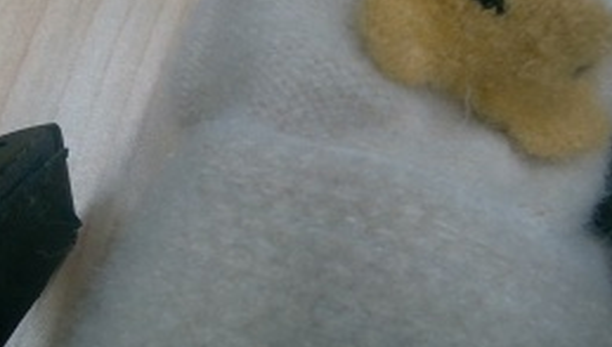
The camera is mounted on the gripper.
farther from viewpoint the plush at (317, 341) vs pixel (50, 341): pixel (50, 341)
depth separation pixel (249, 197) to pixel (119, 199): 0.04 metres
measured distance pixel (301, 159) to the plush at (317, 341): 0.02 metres
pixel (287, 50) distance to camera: 0.08 metres
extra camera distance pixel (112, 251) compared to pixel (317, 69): 0.02 metres
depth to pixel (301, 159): 0.06 metres
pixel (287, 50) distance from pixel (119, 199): 0.05 metres
